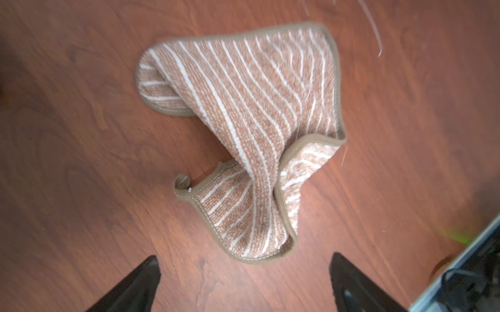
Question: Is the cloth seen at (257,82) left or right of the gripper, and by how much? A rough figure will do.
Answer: Right by 1 cm

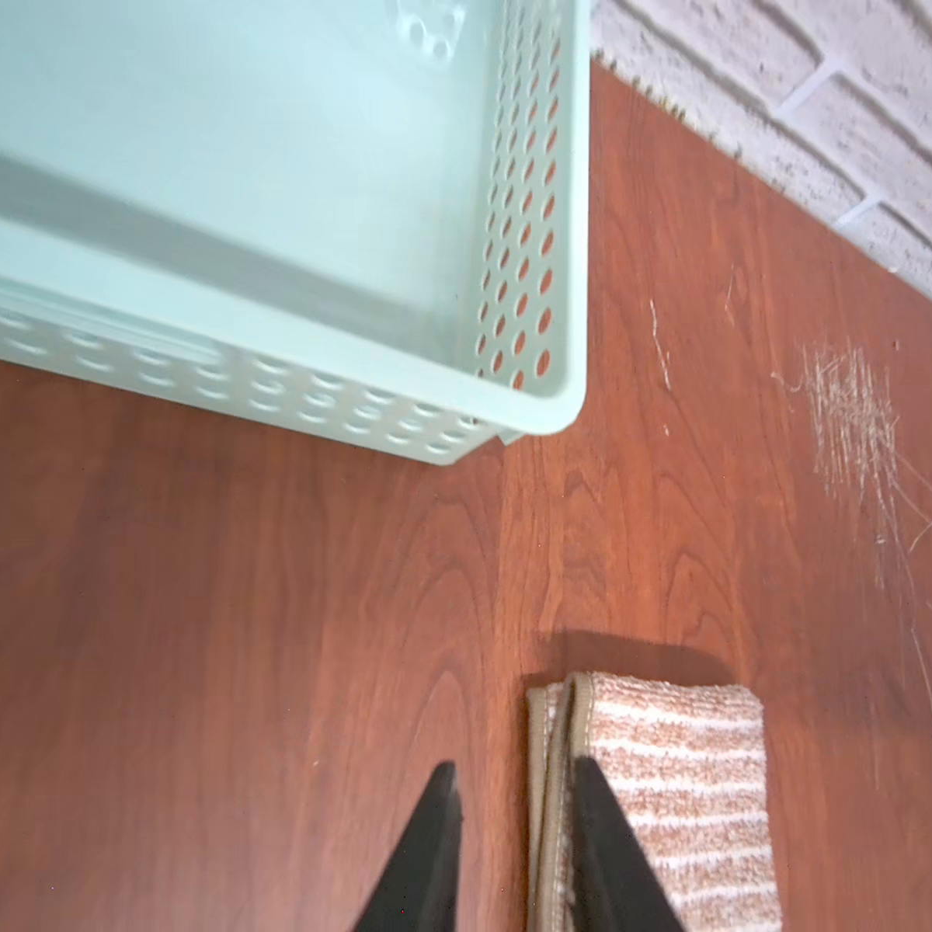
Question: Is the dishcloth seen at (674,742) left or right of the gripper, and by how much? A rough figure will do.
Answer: Right by 6 cm

